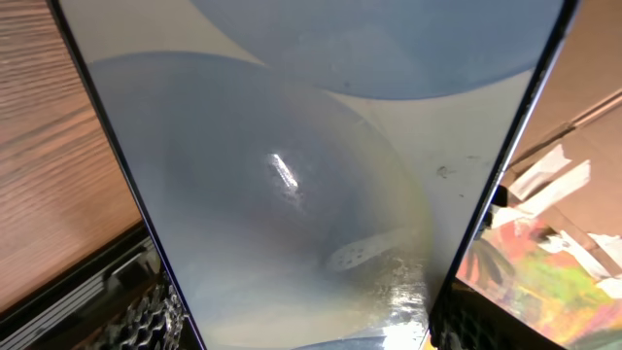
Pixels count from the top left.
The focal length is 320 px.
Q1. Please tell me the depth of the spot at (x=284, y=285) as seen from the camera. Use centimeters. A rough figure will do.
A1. roughly 8 cm

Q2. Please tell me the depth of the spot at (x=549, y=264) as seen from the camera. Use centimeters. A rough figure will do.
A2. roughly 96 cm

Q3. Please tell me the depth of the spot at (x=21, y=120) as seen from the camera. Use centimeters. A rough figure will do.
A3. roughly 14 cm

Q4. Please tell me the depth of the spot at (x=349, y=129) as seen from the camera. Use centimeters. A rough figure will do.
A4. roughly 6 cm

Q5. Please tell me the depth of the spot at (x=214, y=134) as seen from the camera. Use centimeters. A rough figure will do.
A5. roughly 6 cm

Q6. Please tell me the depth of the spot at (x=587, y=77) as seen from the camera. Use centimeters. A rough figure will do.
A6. roughly 68 cm

